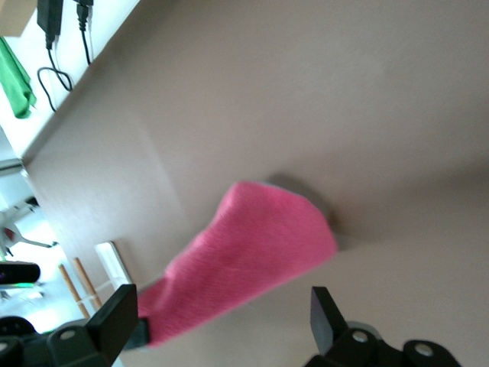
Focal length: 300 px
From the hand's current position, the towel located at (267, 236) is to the right.
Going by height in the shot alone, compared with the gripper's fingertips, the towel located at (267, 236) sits higher.
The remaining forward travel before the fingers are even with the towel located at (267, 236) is 23.5 centimeters.
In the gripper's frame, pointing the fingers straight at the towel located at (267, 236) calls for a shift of 4.2 centimeters right and 3.8 centimeters down.
